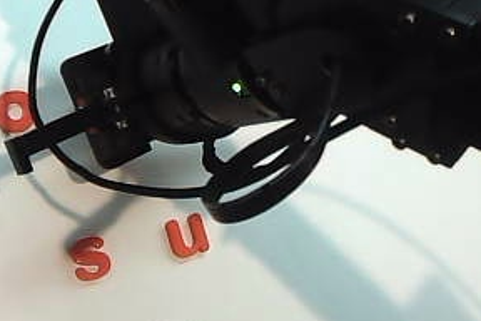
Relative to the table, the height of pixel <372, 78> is 0.250 m.
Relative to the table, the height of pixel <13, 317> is 0.000 m.
